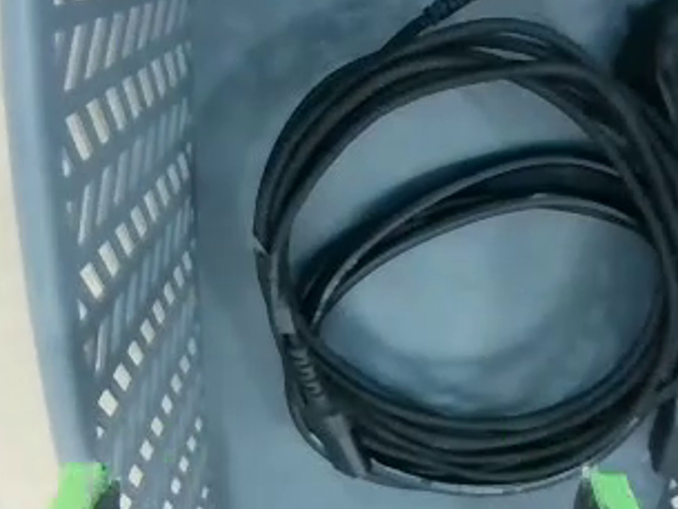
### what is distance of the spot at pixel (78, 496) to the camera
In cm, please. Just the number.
11.7

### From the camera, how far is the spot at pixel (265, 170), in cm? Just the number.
26.2

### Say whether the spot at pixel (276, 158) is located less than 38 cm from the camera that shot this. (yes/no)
Yes

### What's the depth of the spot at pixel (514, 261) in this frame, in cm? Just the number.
28.7

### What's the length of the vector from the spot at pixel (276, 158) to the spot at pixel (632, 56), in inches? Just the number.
4.7

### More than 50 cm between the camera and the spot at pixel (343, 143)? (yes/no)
No

